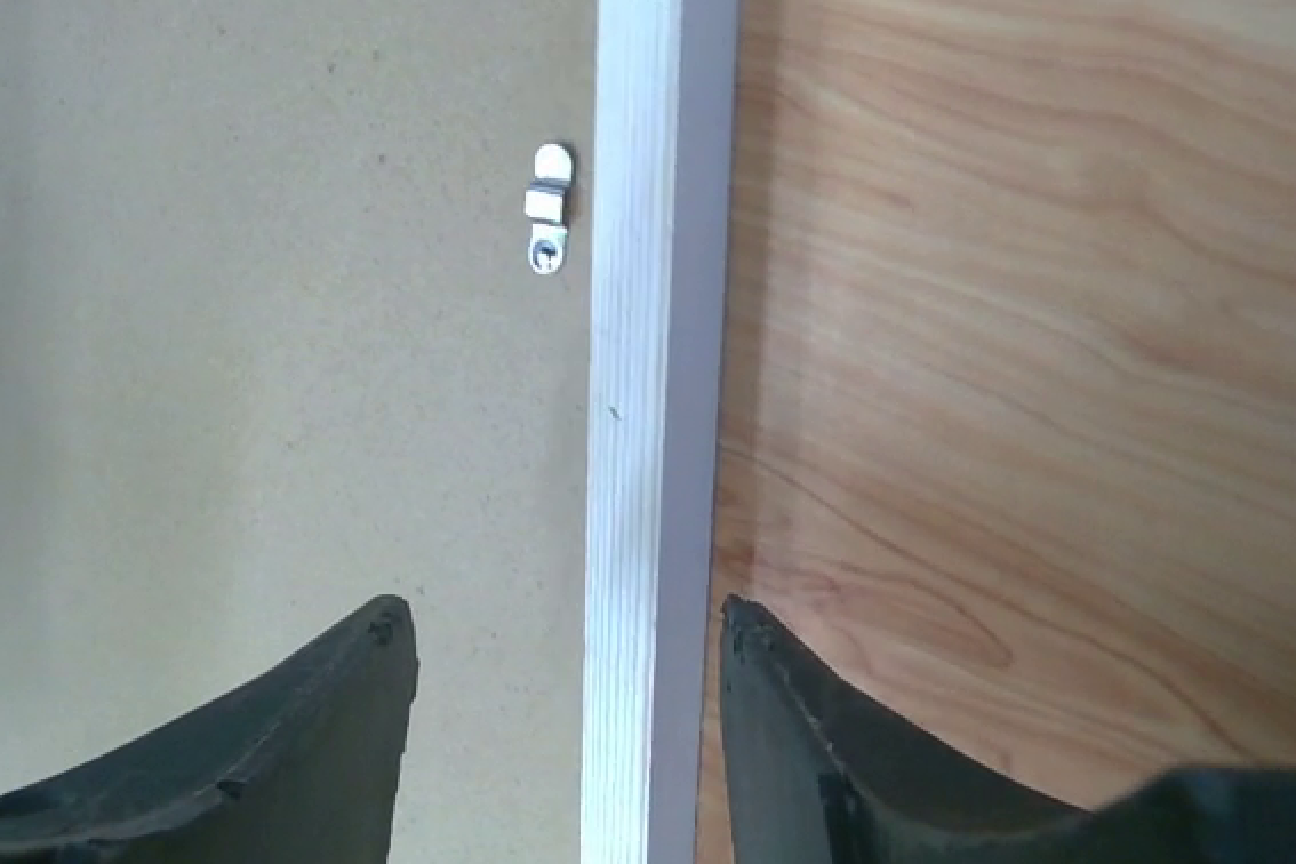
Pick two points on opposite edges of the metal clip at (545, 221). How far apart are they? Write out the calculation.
Real size ≈ 2.3 cm
Opposite edges: (541, 273), (553, 143)
Size in pixels = √((553 - 541)² + (273 - 143)²) = 131 px
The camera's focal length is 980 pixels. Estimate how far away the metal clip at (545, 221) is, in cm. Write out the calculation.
Depth = focal length × real size / size in pixels = 980 × 2.3 / 131 = 17.2 cm
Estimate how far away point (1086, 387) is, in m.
0.149
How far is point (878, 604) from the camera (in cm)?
17.3
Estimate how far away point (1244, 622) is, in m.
0.143
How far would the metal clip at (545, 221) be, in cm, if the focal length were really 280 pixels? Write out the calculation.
Depth = focal length × real size / size in pixels = 280 × 2.3 / 131 = 4.9 cm
